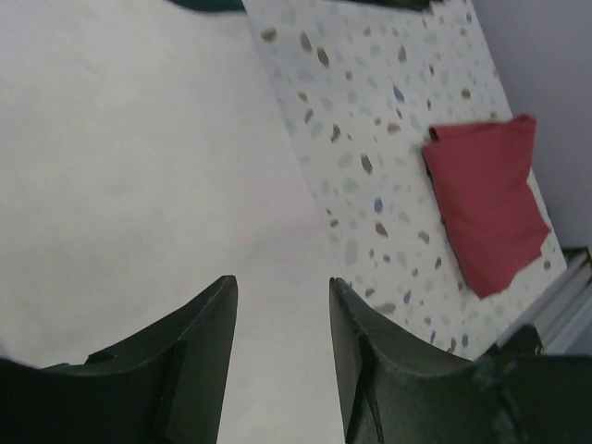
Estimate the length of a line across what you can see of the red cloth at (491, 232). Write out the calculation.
Physical span ≈ 20.8 cm
Edges: (477, 123), (499, 291)
Span in pixels = √((499 − 477)² + (291 − 123)²) = 169 px
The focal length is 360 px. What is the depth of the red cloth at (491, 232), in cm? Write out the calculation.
Distance from the camera = focal length × physical span / span in pixels = 360 × 20.8 / 169 = 44.3 cm
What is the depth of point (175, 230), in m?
0.285
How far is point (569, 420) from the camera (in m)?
0.030
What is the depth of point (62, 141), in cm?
25.6
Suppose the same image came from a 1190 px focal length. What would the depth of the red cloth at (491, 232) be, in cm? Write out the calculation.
Distance from the camera = focal length × physical span / span in pixels = 1190 × 20.8 / 169 = 146.5 cm
